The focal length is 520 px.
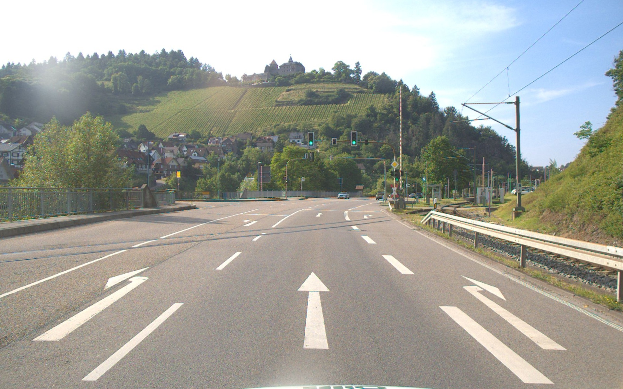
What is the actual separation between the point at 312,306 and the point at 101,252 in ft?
25.1

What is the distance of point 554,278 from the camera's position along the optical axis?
34.5 ft

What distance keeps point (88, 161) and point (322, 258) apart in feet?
61.2

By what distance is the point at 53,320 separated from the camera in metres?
6.17

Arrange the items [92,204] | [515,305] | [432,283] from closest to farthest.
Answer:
1. [515,305]
2. [432,283]
3. [92,204]

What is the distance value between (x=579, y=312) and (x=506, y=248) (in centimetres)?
892

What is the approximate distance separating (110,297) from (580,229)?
20736 millimetres

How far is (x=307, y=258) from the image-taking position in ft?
39.9

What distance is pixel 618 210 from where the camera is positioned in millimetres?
20016

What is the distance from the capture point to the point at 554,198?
88.6ft

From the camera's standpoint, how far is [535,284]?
31.5ft

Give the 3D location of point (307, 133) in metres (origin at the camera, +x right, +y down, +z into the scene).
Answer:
(-0.84, -5.29, 49.93)

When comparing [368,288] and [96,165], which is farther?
[96,165]

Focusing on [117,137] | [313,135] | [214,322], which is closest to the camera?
[214,322]

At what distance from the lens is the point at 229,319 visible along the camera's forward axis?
6415 mm

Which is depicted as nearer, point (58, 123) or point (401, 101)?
point (58, 123)

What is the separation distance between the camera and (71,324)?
19.7 ft

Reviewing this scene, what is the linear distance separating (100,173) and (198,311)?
849 inches

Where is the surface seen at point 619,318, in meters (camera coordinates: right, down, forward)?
(4.01, 1.60, 6.93)

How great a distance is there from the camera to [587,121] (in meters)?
45.8

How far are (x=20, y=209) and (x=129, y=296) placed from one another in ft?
46.1

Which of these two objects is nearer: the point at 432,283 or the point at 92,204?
the point at 432,283

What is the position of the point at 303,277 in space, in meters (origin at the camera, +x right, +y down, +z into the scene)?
(-0.24, 1.49, 9.58)
